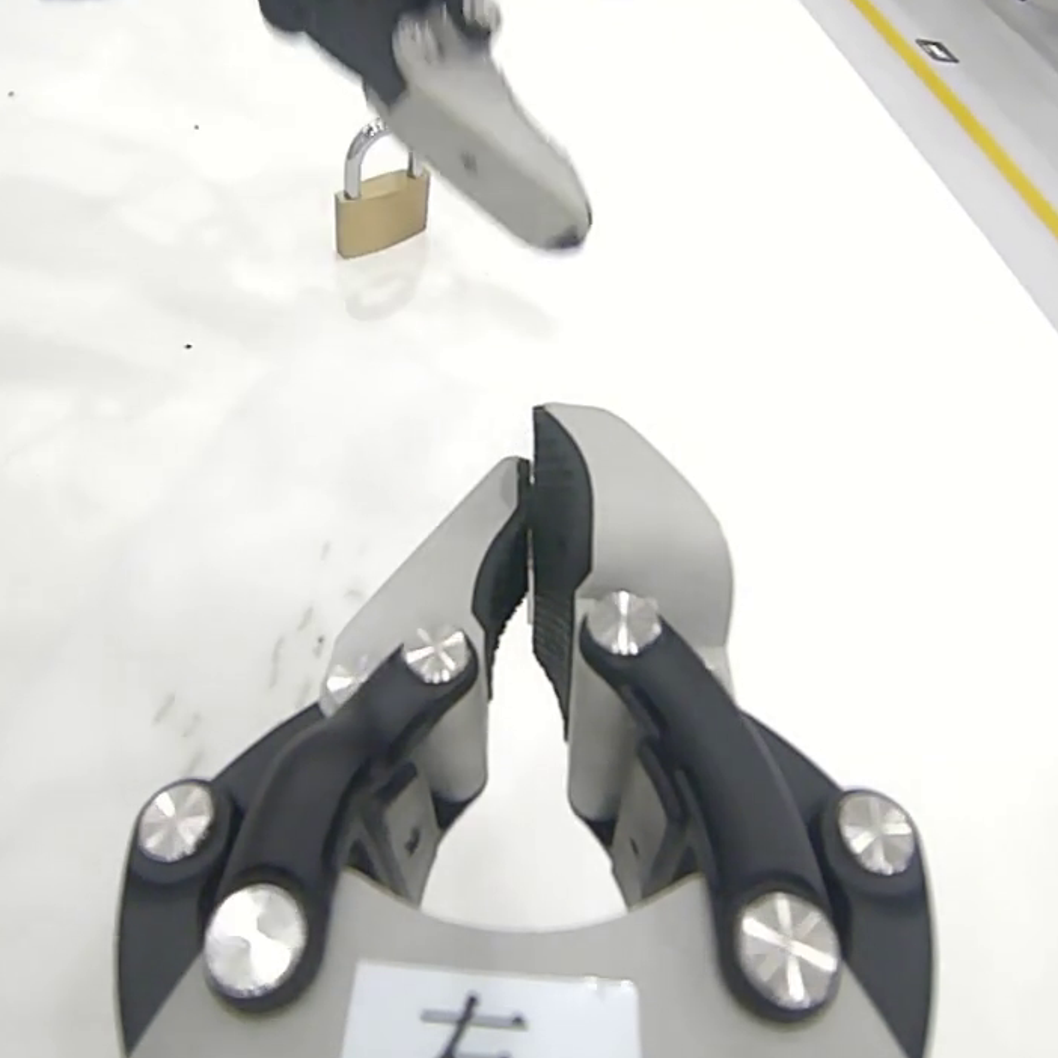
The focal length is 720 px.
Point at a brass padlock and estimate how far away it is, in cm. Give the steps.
Pixel: (385, 210)
Opposite edges: (344, 189), (428, 189)
Size in pixels = 428 - 344 = 84 px
Actual size ≈ 3.9 cm
Depth = focal length · actual size / size in pixels = 720 · 3.9 / 84 = 33.4 cm
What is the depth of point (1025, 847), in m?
0.233
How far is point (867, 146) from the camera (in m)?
0.457
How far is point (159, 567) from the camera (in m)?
0.237
